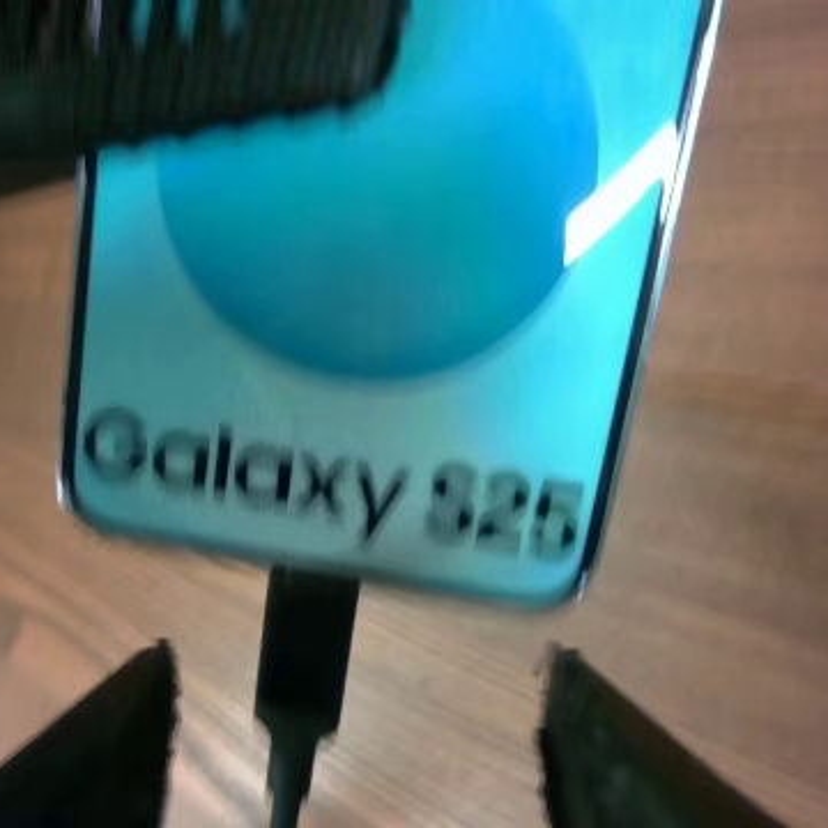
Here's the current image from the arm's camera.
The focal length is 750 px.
Hand frame: the phone located at x=371, y=272's up/down offset from the tool axis in mm?

A correction of 49 mm up.

If the end effector travels 35 mm straight along where it's pointed, does it stop short of the phone located at x=371, y=272? Write 1 for yes and 0 for no.

0

